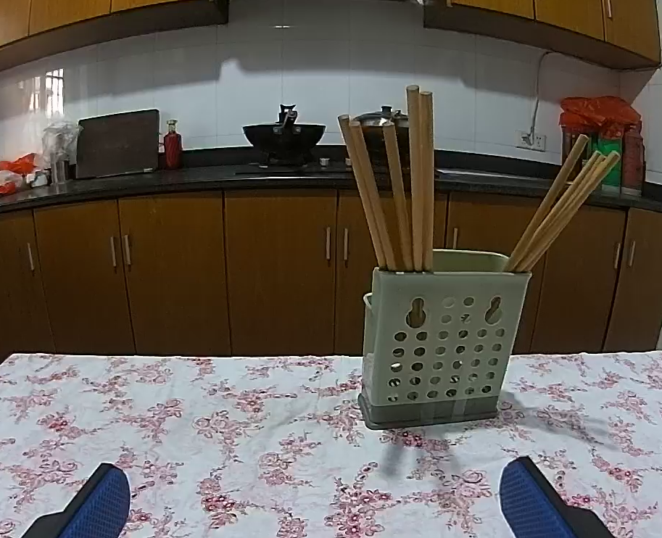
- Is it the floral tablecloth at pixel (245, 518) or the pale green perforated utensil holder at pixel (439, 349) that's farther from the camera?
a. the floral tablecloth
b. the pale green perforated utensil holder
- b
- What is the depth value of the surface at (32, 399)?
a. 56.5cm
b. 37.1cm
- b
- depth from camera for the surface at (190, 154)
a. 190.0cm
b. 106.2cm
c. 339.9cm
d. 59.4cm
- a
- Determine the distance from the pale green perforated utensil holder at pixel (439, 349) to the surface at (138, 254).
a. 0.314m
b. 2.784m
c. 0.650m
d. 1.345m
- d
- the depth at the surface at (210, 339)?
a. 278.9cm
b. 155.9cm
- b
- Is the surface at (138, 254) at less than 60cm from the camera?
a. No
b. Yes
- a
